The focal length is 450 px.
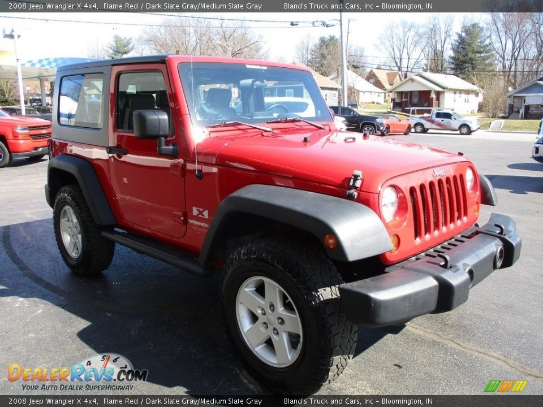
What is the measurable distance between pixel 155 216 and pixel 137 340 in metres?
0.96

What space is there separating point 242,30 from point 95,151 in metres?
29.1

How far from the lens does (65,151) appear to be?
4.60 m

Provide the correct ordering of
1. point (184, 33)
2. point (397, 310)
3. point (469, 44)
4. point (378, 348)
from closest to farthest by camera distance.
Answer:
point (397, 310) → point (378, 348) → point (184, 33) → point (469, 44)

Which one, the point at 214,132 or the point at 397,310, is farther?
the point at 214,132

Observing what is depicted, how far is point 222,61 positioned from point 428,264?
2.28 meters

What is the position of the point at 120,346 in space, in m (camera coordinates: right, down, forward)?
(-1.11, 1.04, 3.25)

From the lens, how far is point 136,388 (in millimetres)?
2809

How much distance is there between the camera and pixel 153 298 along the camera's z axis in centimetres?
407

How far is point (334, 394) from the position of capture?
2.72 metres

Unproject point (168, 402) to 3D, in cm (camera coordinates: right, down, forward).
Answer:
(-62, 119, 267)

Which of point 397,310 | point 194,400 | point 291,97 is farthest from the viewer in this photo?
point 291,97

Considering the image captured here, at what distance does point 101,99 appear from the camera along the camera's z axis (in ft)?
13.3

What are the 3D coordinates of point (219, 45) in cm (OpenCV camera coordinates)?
(-321, -980, 2759)

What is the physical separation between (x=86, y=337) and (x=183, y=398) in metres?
1.13

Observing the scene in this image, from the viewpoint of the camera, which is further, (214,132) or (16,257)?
(16,257)

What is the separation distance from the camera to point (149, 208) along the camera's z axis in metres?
3.65

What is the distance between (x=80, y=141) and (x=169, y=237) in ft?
5.21

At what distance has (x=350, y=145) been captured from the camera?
10.3 feet

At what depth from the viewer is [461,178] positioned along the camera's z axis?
10.0ft

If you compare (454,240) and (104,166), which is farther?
(104,166)

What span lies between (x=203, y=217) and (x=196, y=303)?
1.13 metres

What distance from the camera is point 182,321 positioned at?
363 centimetres
